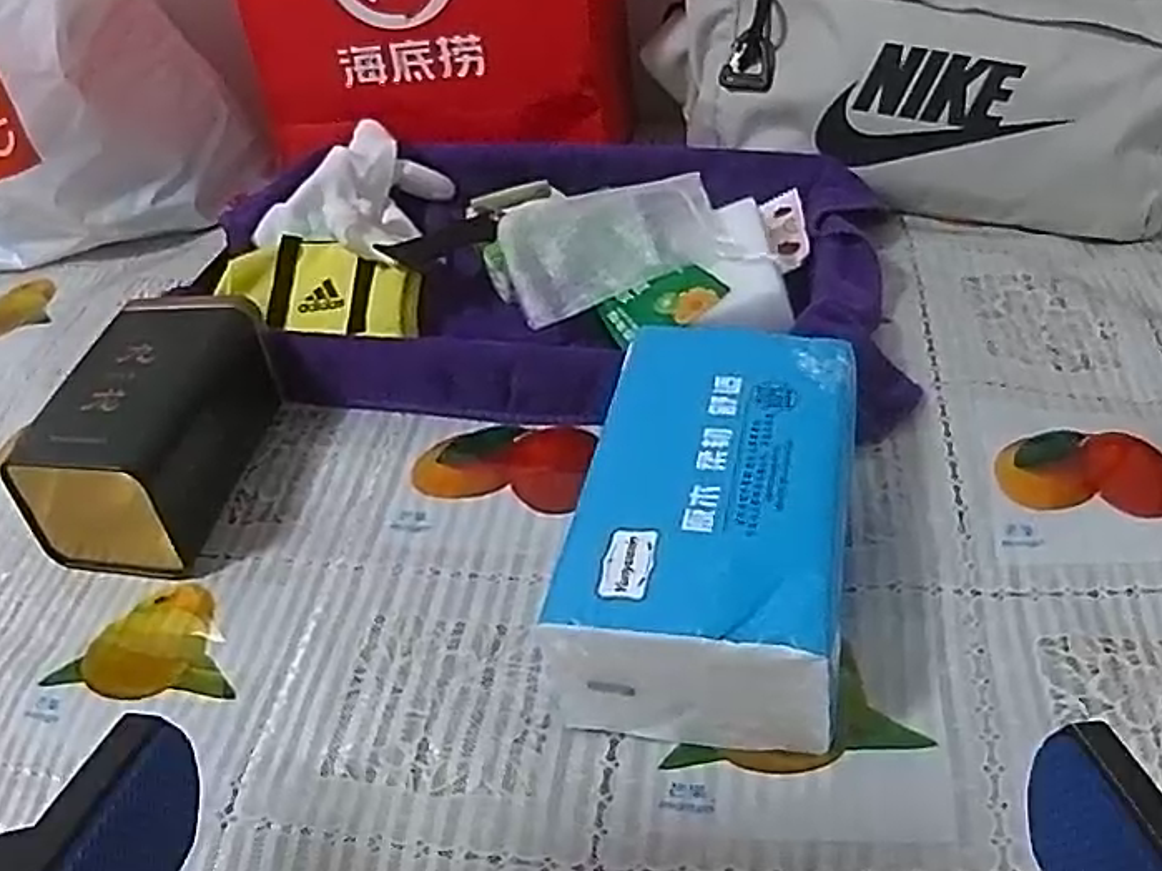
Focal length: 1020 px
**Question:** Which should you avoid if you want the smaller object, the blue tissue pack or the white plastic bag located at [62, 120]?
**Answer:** the white plastic bag

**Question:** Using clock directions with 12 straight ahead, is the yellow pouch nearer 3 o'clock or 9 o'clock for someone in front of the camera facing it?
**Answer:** 3 o'clock

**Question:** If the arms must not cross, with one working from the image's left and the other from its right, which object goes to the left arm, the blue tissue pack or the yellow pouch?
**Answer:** the yellow pouch

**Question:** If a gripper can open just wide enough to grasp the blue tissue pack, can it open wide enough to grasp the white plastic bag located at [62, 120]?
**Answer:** no

